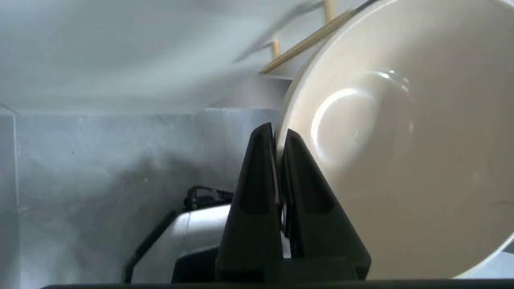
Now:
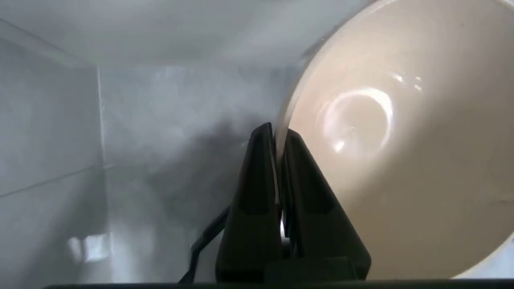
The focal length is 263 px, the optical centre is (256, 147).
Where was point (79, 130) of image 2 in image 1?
out of view
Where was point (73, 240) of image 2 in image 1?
out of view
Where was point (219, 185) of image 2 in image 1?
[141, 215]
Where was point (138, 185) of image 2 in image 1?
[57, 225]
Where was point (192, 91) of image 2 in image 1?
[114, 134]
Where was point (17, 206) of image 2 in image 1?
out of view
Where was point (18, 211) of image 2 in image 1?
out of view
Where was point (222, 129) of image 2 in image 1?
[144, 166]
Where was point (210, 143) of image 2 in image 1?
[131, 178]
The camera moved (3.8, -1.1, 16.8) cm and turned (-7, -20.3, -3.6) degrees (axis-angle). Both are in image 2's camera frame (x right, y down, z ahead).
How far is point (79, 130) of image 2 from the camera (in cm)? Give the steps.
Match in image 1: out of view, so can't triangulate
Estimated depth ≈ 50.8 cm
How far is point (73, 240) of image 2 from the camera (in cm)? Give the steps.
Match in image 1: out of view, so can't triangulate
Estimated depth ≈ 49.4 cm
